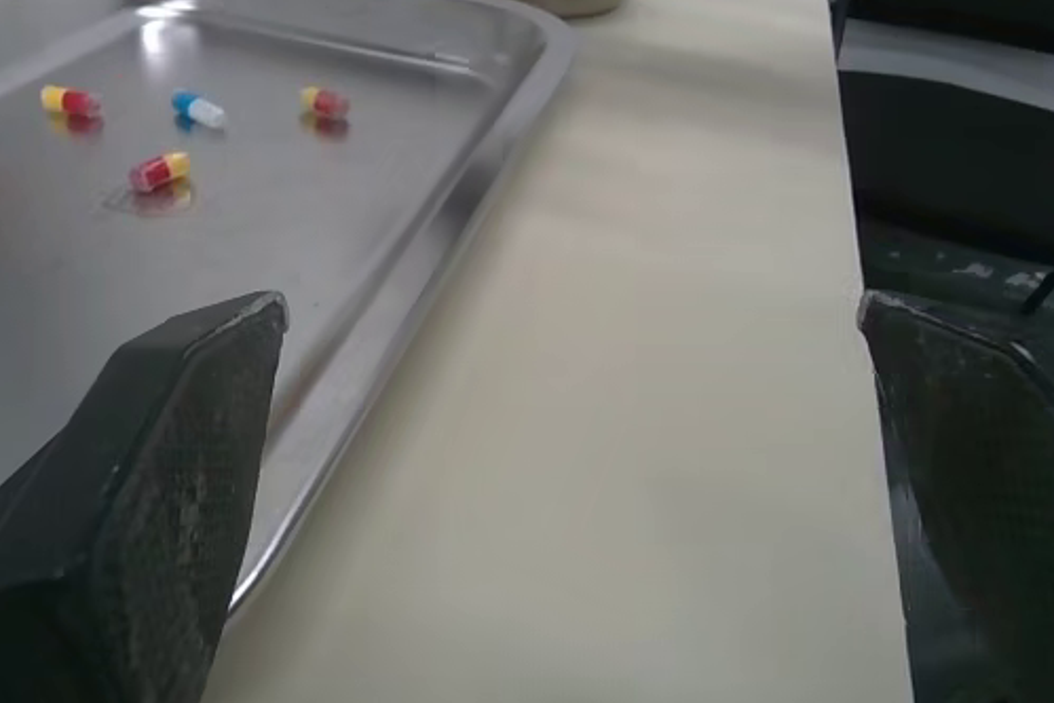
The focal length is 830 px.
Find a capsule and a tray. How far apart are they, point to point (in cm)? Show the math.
Capsule: at (172, 165), depth ≈ 24.4 cm
Tray: at (330, 229), depth ≈ 23.5 cm
Offset across the image ≈ 5.2 cm
Depth offset = 24.4 - 23.5 = 0.9 cm
Total distance = √(offset across the image² + depth offset²) = √(5.2² + 0.9²) = 5.3 cm
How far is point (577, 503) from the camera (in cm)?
16.6
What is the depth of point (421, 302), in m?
0.175
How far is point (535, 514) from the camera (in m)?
0.163
